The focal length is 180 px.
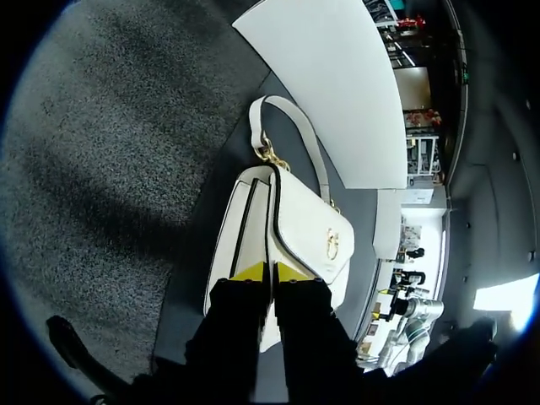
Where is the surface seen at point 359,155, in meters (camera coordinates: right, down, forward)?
(0.152, -0.078, 0.270)

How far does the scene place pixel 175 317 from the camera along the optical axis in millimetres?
110

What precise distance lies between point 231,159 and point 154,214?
0.272ft

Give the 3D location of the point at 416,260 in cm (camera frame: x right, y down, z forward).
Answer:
(465.1, 187.2, 400.4)

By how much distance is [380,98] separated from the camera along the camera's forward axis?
16.1 centimetres

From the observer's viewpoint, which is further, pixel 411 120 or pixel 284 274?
pixel 411 120

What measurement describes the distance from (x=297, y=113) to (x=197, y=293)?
234mm

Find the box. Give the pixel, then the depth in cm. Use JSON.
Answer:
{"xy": [337, 76], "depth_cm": 16.4}

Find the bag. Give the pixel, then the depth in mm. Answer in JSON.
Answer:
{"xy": [307, 223], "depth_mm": 147}

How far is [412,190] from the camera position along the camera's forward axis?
3.897 meters

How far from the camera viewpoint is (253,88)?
0.569 feet

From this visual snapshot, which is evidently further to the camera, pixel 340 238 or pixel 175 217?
pixel 340 238

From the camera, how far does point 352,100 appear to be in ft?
0.611

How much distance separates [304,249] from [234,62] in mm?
203

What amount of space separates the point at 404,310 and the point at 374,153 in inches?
26.48

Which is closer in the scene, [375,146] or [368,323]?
[375,146]

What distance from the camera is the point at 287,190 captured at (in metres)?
0.136

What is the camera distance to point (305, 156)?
252 mm

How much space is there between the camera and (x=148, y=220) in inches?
4.03
